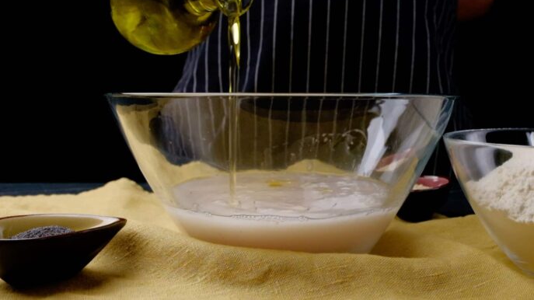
is the bowl rim located at (x=270, y=95) nearer to camera compared to the small dark ceramic bowl located at (x=425, y=198) Yep
Would the spot at pixel (x=197, y=118) be more than 0.31 m from the camera in this shot? Yep
Compute the depth of the milky liquid located at (x=286, y=211) in camera coordinates. [m] Tell me briefly. Depth: 0.659 m.
